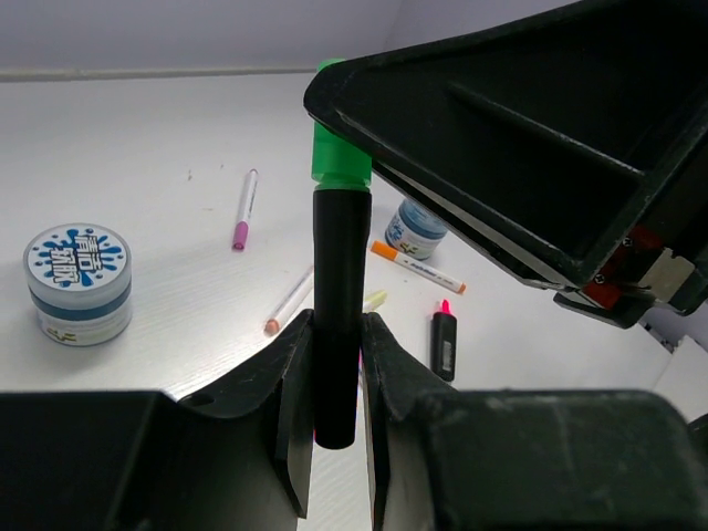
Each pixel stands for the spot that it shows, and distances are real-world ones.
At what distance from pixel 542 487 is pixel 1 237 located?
0.45 metres

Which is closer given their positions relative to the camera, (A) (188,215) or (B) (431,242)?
(A) (188,215)

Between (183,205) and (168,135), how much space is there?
4.64 inches

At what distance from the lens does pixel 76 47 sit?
523 millimetres

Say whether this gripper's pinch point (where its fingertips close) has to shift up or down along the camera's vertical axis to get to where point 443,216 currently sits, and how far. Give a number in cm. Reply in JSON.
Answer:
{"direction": "up", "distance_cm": 3.3}

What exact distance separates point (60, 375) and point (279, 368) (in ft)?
0.97

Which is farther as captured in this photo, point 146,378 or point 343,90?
point 146,378

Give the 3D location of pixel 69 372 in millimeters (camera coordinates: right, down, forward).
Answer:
(-208, 73, 309)

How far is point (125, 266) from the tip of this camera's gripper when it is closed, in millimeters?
220

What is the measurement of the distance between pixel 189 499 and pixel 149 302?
0.37 metres

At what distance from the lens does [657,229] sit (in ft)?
0.30

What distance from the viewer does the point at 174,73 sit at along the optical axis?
611 mm

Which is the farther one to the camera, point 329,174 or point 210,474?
point 329,174

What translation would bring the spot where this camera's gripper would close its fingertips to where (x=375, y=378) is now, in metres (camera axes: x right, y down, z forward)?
(0.010, 0.005, -0.063)

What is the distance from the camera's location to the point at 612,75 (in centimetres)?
9.5

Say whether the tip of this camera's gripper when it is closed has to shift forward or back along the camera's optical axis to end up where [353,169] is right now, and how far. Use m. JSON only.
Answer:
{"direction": "back", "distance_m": 0.032}

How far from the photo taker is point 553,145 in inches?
3.63

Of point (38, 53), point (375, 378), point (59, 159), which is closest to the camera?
point (375, 378)

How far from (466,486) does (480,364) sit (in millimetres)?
452

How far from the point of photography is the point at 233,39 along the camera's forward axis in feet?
2.12

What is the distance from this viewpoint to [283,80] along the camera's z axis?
690 mm

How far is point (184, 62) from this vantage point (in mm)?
625

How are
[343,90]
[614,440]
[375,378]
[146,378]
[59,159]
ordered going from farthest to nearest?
[59,159] → [146,378] → [343,90] → [375,378] → [614,440]

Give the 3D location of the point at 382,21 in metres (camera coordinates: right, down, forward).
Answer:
(0.047, -0.468, 0.805)

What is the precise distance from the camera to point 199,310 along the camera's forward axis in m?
0.38

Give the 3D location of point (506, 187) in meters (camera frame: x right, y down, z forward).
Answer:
(0.033, -0.019, 0.097)

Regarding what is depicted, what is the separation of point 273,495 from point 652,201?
91 millimetres
